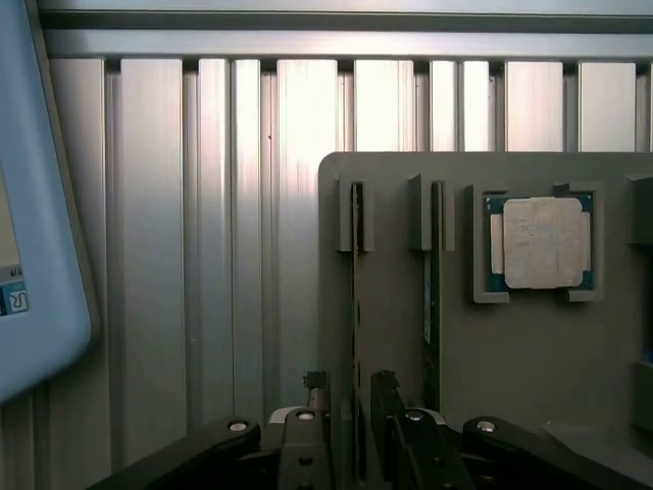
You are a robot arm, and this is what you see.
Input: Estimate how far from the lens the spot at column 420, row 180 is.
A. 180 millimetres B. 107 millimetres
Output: A
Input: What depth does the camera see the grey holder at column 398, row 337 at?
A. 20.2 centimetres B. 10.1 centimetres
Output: A
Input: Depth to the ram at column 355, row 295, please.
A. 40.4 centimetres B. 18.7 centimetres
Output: B
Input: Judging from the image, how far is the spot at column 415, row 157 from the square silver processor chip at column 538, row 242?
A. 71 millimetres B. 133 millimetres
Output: A
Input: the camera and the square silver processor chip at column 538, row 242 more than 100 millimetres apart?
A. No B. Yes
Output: B
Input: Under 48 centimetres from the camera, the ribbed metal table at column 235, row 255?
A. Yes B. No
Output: A
